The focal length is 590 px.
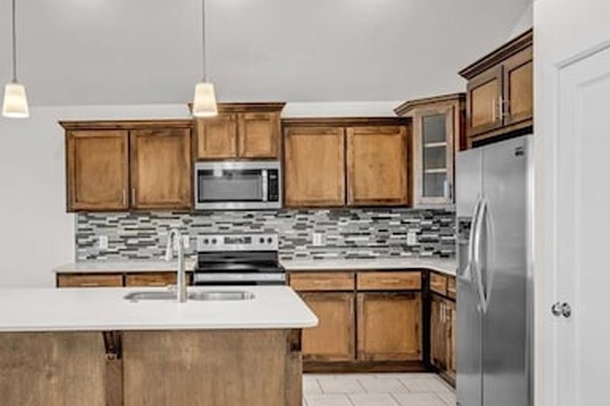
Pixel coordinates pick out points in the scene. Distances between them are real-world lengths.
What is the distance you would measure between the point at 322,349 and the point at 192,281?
4.08 feet

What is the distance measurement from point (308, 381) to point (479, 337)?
64.2 inches

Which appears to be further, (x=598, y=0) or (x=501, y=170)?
(x=501, y=170)

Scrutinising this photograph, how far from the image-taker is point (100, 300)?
2.99 metres

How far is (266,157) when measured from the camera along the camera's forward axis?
17.2 ft

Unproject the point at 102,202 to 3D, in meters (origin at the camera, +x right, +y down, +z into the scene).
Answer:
(-1.83, -0.01, 5.12)

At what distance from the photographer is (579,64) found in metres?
2.78

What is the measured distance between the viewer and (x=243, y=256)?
553 cm

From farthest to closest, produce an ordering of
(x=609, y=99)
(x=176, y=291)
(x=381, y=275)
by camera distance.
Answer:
(x=381, y=275), (x=176, y=291), (x=609, y=99)

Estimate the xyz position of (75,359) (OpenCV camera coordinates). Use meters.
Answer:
(-1.10, 0.75, 2.68)

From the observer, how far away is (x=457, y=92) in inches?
219

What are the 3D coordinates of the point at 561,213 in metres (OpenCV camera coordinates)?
(1.17, 0.05, 2.90)

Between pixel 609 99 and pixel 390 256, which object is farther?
pixel 390 256

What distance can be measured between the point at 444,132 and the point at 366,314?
1673 mm

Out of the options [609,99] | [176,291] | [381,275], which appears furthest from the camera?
[381,275]

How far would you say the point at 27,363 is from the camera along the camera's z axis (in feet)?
8.70

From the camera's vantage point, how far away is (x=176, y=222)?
18.2ft

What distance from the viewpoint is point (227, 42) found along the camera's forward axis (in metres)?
4.80

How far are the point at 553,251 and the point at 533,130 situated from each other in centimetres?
69

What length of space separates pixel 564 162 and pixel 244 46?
2.84m

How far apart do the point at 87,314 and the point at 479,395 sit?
2471mm

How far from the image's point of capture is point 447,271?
184 inches

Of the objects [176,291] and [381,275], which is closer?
[176,291]
